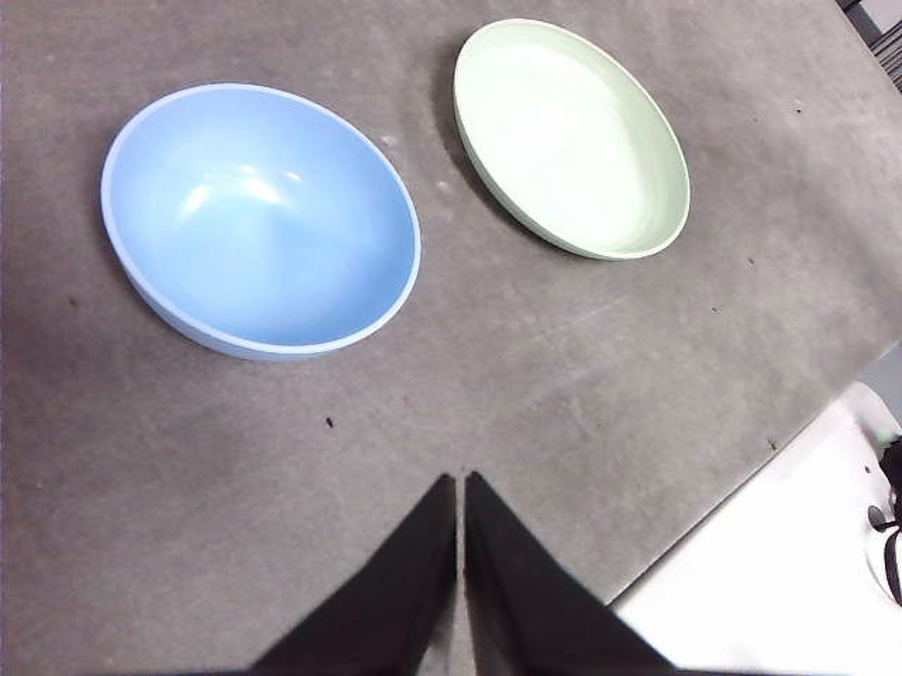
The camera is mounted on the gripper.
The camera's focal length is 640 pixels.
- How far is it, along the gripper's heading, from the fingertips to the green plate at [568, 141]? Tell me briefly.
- 399 mm along the approach axis.
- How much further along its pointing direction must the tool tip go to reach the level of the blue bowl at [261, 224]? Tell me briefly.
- About 223 mm, forward only.
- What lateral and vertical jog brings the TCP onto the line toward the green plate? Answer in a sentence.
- Move the gripper 80 mm to the right and 41 mm up.
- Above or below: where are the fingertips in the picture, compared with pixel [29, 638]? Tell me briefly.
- In the picture, the fingertips are above pixel [29, 638].
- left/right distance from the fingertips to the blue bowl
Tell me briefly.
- Close to 103 mm to the left.
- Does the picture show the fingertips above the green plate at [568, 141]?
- No.
